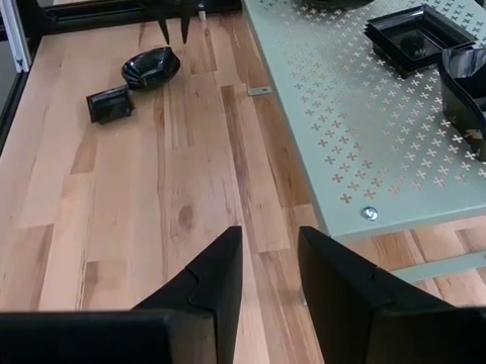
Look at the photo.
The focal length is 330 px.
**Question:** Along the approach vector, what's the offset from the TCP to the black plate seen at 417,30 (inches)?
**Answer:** 8.5

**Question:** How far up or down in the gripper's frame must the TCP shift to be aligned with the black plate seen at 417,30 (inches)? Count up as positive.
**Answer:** 3.2

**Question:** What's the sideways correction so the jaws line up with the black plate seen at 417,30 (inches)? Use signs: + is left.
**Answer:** -5.6

